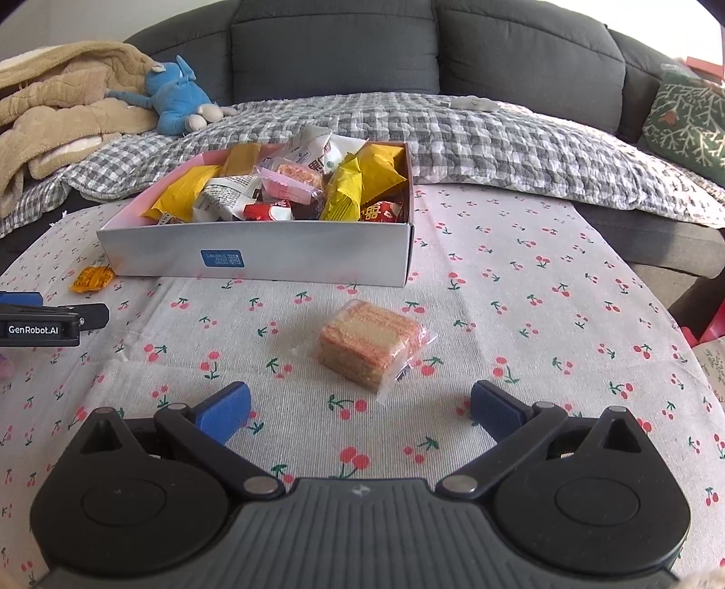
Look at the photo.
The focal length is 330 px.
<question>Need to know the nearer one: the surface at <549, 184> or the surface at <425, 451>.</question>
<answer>The surface at <425, 451>.</answer>
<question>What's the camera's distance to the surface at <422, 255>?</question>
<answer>24.7 cm.</answer>
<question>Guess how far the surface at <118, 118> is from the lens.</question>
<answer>56.7 cm.</answer>
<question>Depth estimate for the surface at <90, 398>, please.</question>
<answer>14.1 cm.</answer>
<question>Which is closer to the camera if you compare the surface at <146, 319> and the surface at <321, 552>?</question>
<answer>The surface at <321, 552>.</answer>
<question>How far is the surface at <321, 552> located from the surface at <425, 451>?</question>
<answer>9.8 cm.</answer>
